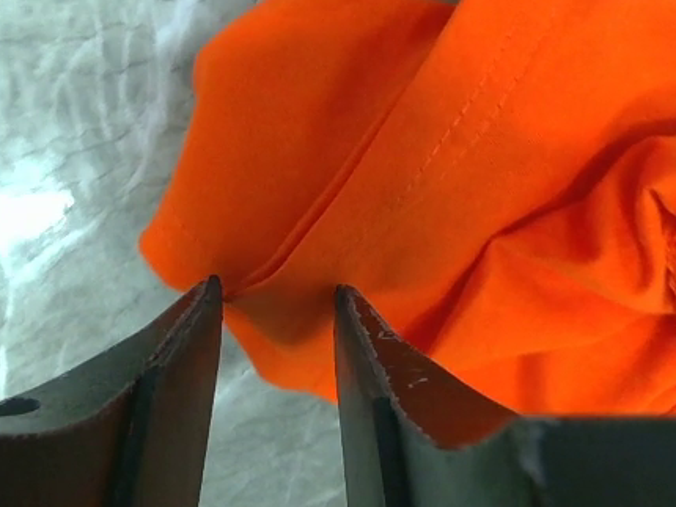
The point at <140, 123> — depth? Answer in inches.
around 5.9 inches
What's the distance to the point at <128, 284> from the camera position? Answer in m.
around 0.170 meters
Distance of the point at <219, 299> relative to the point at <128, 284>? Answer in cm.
around 4.1 centimeters
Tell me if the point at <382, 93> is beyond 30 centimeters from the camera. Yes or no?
no
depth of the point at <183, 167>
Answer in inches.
around 5.7 inches
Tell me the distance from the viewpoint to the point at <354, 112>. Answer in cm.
around 14.7 centimeters
